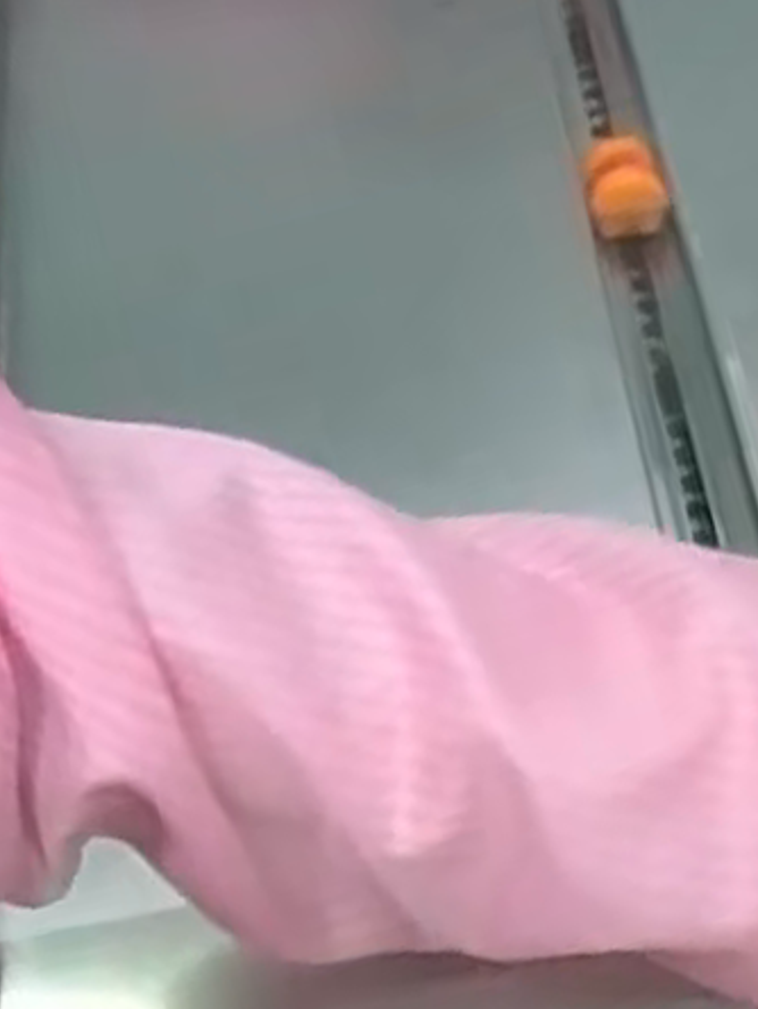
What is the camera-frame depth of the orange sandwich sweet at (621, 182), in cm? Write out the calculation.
Edge pixels: (626, 135), (626, 242)
Actual size parallel to the image plane ≈ 4.2 cm
Size in the image = 242 - 135 = 107 px
Focal length ≈ 1650 px
Depth = focal length · actual size / size in the image = 1650 · 4.2 / 107 = 64.8 cm
